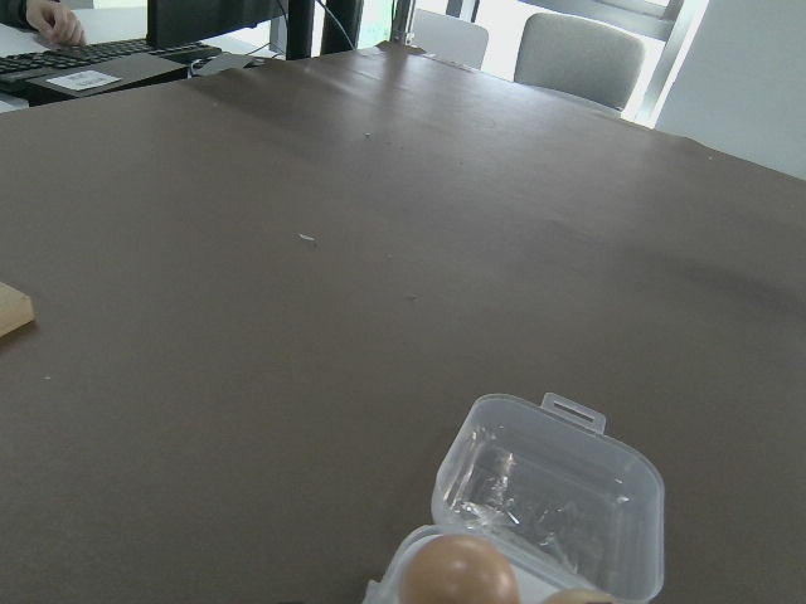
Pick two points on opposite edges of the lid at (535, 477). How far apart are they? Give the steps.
Physical span ≈ 10.5 cm
Opposite edges: (456, 438), (663, 541)
Span in pixels = √((663 − 456)² + (541 − 438)²) = 231 px
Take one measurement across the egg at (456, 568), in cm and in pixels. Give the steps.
Physical span ≈ 3.8 cm
Opposite edges: (404, 568), (511, 568)
Span in pixels = 511 − 404 = 107 px
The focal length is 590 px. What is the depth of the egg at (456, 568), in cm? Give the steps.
Distance = focal length × physical span ÷ span in pixels = 590 × 3.8 ÷ 107 = 21.0 cm
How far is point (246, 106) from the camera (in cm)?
69.9
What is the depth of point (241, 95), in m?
0.726
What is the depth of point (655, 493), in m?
0.292
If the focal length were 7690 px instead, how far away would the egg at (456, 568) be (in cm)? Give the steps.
Distance = focal length × physical span ÷ span in pixels = 7690 × 3.8 ÷ 107 = 273.1 cm
